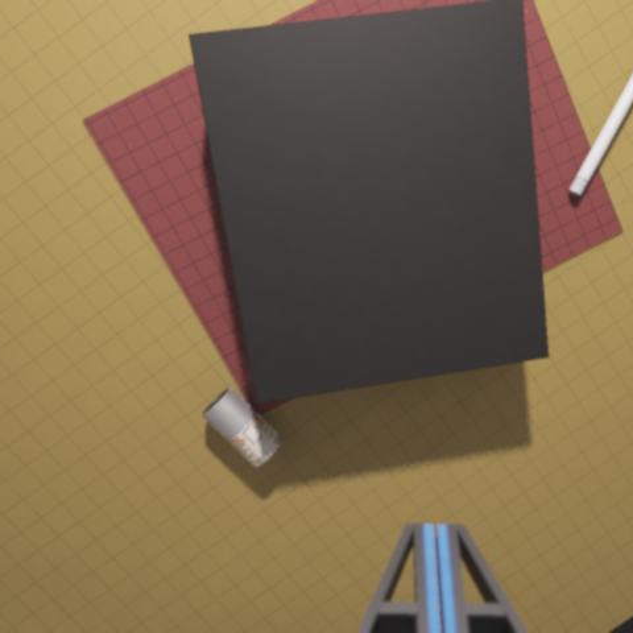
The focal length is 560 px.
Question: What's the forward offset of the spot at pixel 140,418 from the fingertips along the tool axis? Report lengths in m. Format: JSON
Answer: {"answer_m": 0.195}

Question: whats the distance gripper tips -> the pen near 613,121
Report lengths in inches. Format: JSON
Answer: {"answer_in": 12.9}

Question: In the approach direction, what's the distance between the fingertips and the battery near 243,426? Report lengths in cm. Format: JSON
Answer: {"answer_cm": 18.0}

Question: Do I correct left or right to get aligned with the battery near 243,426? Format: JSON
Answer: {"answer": "left"}

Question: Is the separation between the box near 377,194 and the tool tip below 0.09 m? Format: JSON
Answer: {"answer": false}

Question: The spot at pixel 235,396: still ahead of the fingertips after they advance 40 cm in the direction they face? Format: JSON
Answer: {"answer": false}

